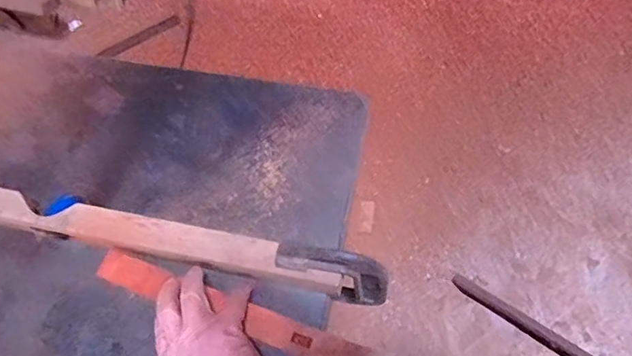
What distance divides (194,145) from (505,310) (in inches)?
15.96

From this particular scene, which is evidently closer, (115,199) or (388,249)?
(115,199)

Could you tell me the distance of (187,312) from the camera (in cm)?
47.6

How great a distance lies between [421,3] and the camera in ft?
5.398

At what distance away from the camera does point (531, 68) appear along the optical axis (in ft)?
5.001

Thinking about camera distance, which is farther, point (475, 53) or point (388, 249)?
point (475, 53)

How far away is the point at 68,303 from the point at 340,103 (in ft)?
1.272

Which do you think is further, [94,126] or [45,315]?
[94,126]

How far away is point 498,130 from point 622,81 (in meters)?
0.406

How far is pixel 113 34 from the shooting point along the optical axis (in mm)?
1762

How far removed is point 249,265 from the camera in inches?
20.31

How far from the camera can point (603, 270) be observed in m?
1.290

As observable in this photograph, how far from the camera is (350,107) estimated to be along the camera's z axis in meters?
0.635

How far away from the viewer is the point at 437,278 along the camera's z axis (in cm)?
130.4

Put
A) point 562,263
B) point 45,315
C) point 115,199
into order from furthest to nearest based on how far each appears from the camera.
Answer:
point 562,263 → point 115,199 → point 45,315

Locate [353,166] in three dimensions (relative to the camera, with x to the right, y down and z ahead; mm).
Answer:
(45, -15, 609)

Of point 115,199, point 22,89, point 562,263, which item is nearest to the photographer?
point 115,199

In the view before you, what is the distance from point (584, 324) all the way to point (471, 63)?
0.803 metres

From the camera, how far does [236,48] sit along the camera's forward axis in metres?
1.654

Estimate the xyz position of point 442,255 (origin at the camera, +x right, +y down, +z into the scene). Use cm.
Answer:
(33.7, 20.6, 134.2)

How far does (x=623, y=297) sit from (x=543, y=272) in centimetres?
19.3

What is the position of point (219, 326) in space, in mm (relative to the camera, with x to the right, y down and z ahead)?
(-88, 135, 469)

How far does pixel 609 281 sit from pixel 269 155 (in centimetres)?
107.9
